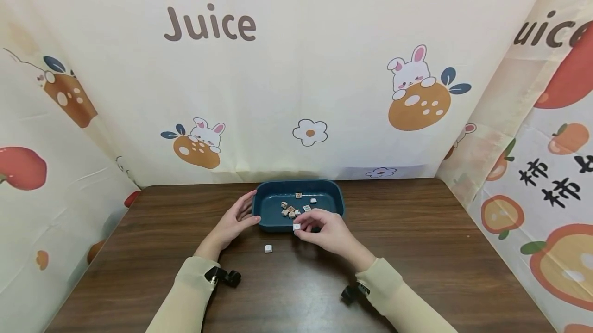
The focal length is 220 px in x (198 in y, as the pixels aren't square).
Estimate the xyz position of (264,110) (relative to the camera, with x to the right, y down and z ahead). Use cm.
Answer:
(-7.2, -14.4, 49.2)

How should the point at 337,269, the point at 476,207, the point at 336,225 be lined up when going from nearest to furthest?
the point at 336,225 → the point at 337,269 → the point at 476,207

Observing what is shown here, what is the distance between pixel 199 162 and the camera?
624mm

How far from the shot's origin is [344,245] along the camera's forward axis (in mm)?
431

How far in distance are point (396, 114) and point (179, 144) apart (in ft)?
1.834

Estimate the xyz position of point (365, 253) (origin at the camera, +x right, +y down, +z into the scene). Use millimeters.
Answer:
(137, 192, 428)

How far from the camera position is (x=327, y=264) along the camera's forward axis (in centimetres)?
51.3

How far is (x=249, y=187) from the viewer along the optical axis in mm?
725

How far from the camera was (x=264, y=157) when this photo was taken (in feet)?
1.999

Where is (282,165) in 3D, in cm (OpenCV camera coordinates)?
(-4.1, -0.5, 63.4)

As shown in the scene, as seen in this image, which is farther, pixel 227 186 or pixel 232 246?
pixel 227 186

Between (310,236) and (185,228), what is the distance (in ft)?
1.160

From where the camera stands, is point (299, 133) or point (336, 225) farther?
point (299, 133)

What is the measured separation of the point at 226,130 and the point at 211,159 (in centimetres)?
12.7

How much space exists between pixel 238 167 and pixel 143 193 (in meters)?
0.339

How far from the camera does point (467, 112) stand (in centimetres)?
51.7

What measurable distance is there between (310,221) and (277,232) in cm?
12.3

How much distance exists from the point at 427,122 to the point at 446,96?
72mm

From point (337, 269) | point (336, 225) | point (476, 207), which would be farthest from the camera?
point (476, 207)

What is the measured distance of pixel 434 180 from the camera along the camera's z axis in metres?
0.717

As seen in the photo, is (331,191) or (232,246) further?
(331,191)

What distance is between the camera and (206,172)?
25.90 inches

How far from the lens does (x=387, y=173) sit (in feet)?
2.199
